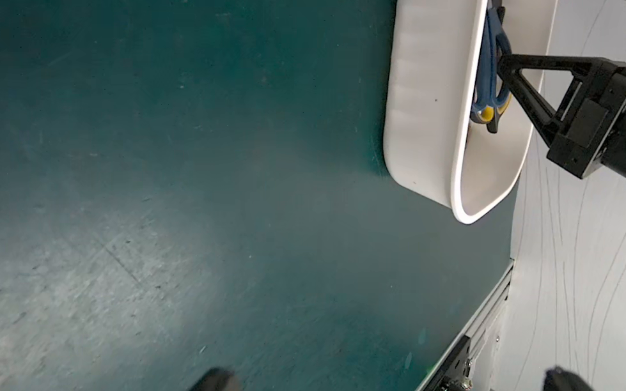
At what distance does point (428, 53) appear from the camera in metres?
0.237

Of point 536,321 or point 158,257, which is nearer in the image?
point 158,257

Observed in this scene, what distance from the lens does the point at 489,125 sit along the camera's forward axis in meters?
0.345

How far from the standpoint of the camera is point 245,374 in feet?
0.816

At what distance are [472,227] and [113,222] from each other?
39.9 centimetres

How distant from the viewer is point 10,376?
162mm

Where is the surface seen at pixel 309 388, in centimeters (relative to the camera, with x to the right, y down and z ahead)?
(0.1, 11.8, 30.2)

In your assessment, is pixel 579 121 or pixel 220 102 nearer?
pixel 220 102

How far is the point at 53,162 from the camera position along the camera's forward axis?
15.1 cm

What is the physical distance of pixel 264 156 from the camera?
213 mm

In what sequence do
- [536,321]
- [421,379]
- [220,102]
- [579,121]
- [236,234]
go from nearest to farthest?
[220,102], [236,234], [579,121], [421,379], [536,321]

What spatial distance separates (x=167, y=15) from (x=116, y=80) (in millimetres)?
28

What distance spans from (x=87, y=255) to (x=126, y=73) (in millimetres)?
60

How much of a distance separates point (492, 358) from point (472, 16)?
0.670m

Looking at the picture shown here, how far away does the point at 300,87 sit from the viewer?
217mm

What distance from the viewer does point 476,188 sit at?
1.067 feet

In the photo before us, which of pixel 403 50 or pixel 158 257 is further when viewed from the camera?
pixel 403 50

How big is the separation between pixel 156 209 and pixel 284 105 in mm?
72

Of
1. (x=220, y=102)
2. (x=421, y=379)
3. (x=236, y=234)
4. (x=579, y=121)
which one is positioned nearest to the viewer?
(x=220, y=102)

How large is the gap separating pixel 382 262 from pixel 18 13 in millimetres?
258

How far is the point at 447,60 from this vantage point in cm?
22.7

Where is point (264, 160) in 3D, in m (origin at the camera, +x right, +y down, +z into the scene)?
(-0.021, -0.017, 0.213)

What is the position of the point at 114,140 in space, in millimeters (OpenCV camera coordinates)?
(-65, -19, 161)
